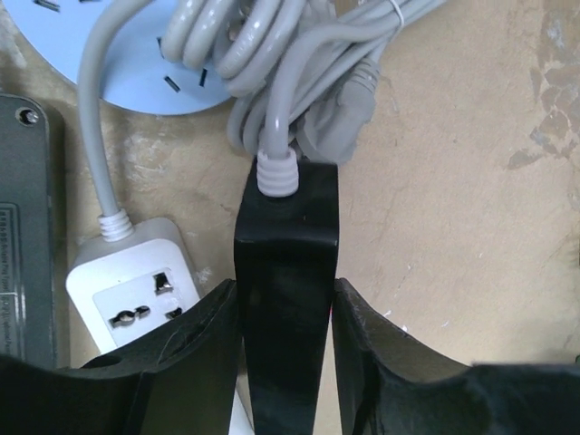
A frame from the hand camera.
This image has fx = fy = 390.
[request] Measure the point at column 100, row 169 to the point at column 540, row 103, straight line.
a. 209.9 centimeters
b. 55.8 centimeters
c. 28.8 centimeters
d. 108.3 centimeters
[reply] c
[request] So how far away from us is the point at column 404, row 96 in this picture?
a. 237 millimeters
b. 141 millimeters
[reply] a
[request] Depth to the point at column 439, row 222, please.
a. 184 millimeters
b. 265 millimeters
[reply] b
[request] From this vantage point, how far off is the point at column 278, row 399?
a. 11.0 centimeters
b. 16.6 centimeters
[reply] b
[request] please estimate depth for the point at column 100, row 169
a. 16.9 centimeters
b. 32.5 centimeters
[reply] a
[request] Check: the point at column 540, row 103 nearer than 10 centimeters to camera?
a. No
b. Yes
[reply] a
